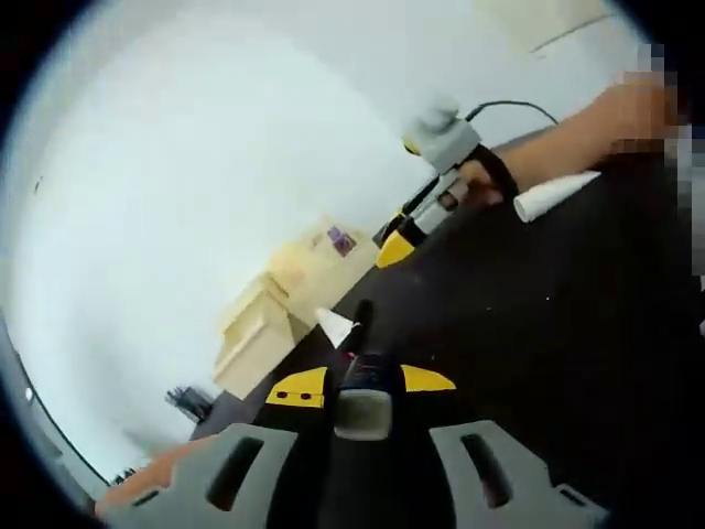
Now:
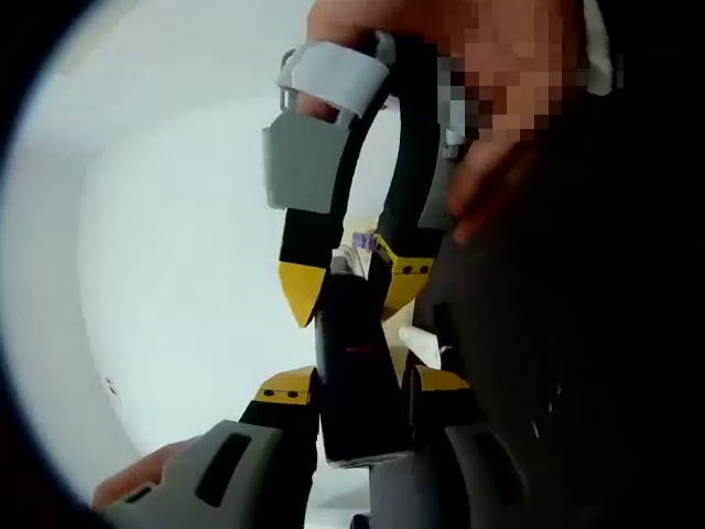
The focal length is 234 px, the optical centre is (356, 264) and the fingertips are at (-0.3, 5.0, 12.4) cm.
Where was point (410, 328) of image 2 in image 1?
[327, 311]
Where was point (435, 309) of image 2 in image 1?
[361, 302]
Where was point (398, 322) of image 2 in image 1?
[316, 303]
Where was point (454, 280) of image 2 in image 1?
[391, 287]
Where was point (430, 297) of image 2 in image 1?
[361, 293]
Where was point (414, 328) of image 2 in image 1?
[331, 312]
